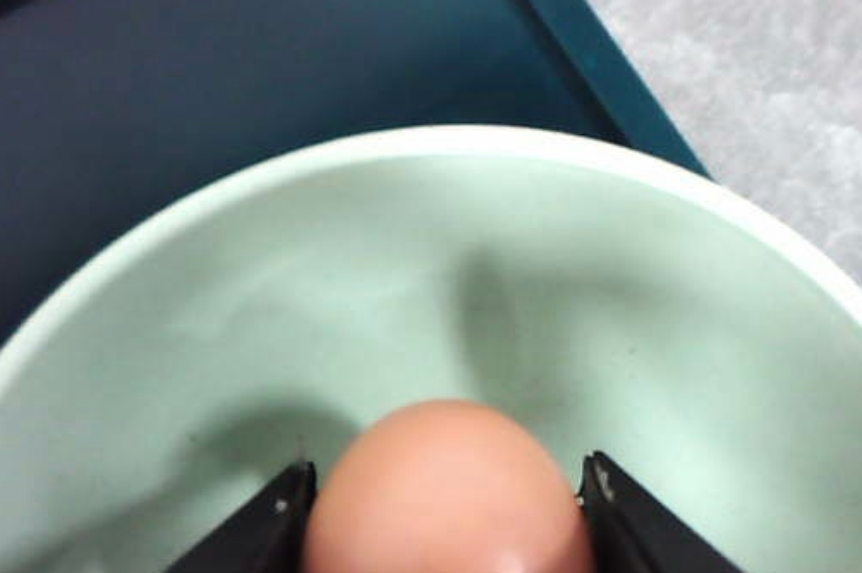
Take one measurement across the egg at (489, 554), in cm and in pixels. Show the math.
Real size ~ 3.9 cm
Opposite edges: (303, 554), (591, 554)
Size in the image = 591 - 303 = 288 px
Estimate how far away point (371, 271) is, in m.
0.128
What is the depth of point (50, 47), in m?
0.143
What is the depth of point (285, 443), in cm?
13.9
